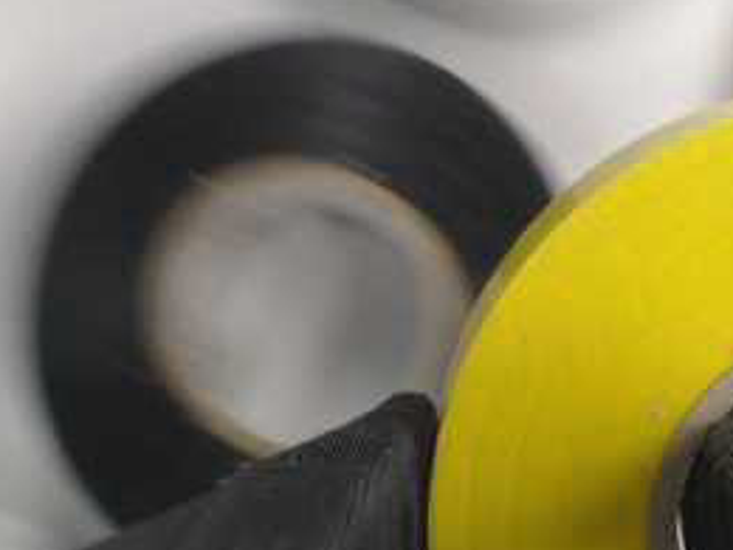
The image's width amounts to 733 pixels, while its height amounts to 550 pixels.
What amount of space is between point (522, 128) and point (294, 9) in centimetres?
3.5

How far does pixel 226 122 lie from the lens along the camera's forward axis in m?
0.232

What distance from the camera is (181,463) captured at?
0.225 metres

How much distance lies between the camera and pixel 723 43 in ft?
0.815

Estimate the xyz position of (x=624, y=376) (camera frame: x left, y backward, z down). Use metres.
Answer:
(-0.020, -0.141, 0.008)

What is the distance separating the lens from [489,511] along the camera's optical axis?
0.143 metres

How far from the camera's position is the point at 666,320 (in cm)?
14.0

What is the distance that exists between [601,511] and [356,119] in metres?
0.100

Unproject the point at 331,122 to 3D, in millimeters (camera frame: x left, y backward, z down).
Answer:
(4, -233, -19)

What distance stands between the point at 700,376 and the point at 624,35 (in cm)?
11.7

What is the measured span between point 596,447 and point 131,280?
0.329 feet

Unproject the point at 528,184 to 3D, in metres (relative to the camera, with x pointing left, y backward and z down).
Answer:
(-0.021, -0.231, -0.012)

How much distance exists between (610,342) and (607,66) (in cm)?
11.5

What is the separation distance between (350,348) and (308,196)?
2.3 centimetres

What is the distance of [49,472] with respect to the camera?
0.790ft

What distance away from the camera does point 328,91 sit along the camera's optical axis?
23.3cm

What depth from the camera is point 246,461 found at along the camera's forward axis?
226 mm

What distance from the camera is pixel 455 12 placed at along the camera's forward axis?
246 millimetres
